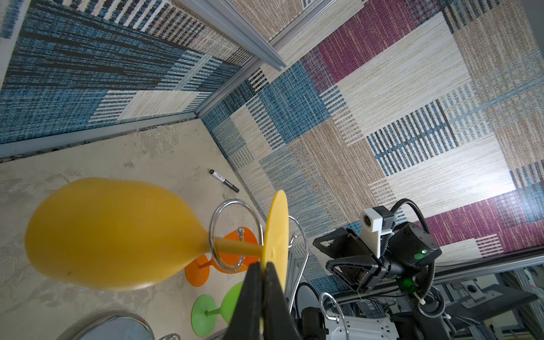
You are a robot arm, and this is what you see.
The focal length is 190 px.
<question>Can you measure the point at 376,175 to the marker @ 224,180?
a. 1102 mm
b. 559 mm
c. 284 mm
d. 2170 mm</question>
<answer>b</answer>
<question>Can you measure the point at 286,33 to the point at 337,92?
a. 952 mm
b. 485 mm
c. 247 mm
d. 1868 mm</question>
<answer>c</answer>
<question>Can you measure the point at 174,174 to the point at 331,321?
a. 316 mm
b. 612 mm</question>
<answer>b</answer>
